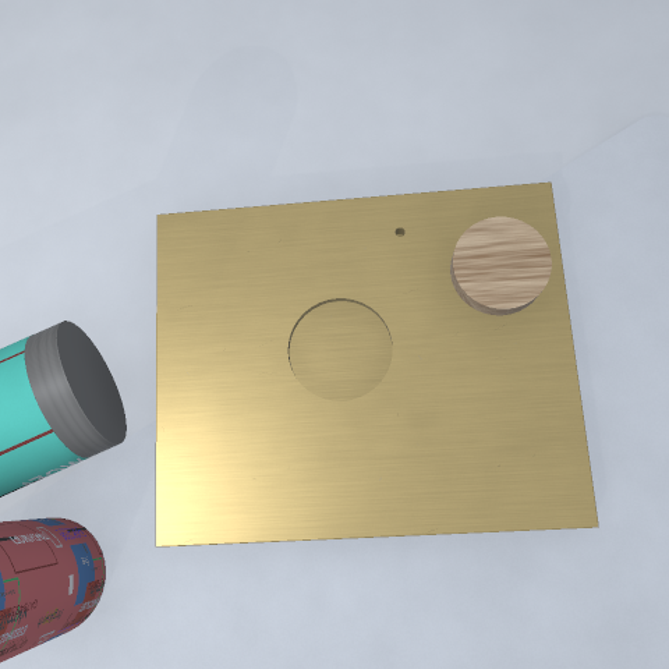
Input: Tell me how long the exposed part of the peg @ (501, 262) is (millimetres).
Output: 12
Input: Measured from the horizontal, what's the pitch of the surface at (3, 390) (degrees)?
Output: 5
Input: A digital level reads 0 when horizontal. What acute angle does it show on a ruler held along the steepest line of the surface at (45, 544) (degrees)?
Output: 90
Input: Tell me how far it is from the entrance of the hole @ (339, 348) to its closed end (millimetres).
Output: 5
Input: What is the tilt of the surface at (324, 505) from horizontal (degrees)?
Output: 0
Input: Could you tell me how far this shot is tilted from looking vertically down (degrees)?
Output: 13
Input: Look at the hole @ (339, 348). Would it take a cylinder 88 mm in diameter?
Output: no
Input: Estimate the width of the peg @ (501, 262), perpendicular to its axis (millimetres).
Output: 45
